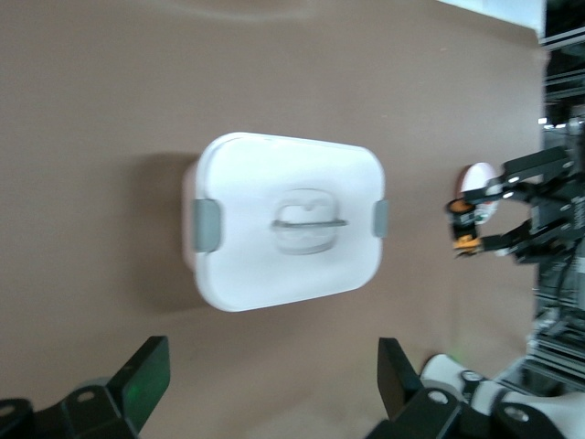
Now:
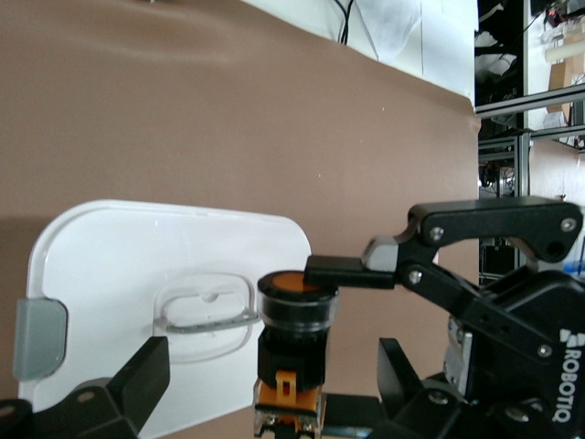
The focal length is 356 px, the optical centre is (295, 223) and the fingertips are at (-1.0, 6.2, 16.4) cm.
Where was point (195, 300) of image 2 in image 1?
[299, 208]
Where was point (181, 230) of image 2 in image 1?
[288, 154]
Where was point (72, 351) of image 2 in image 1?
[229, 236]
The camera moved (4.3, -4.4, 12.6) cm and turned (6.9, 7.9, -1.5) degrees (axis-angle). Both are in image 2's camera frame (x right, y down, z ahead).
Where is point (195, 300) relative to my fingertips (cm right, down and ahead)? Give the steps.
In image 1: (299, 208)
Lens distortion: small
Without the rotation = (299, 208) rotated by (-6.9, -7.9, 1.5) degrees = (249, 251)
Parallax in x = 249 - 195 = 54 px
Pixels from centre = 249 - 295 = -46 px
Depth = (focal length · move right - pixels from centre · move ahead) / parallax = (356 · 4.3 - (-46) · 12.6) / 54 = (1530.8 - (-579.6)) / 54 = 2110.4 / 54 = 39.1 cm
Right of the camera = (x - centre x) · depth / focal length = (195 - 295) · 39.1 / 356 = -11.0 cm
Down from the camera = (y - centre y) · depth / focal length = (300 - 223) · 39.1 / 356 = 8.5 cm
Offset = (right, down, depth) - fingertips = (-11.0, 8.5, 39.1) - (-1.0, 6.2, 16.4) = (-10.0, 2.3, 22.7) cm
Between the fingers? no
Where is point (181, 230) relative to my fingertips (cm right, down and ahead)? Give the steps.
In image 1: (288, 154)
Lens distortion: small
Without the rotation = (288, 154) rotated by (-6.9, -7.9, 1.5) degrees = (240, 196)
Parallax in x = 240 - 181 = 59 px
Pixels from centre = 240 - 295 = -55 px
Depth = (focal length · move right - pixels from centre · move ahead) / parallax = (356 · 4.3 - (-55) · 12.6) / 59 = (1530.8 - (-693)) / 59 = 2223.8 / 59 = 37.7 cm
Right of the camera = (x - centre x) · depth / focal length = (181 - 295) · 37.7 / 356 = -12.1 cm
Down from the camera = (y - centre y) · depth / focal length = (230 - 223) · 37.7 / 356 = 0.7 cm
Offset = (right, down, depth) - fingertips = (-12.1, 0.7, 37.7) - (-1.0, 6.2, 16.4) = (-11.1, -5.5, 21.3) cm
Between the fingers? no
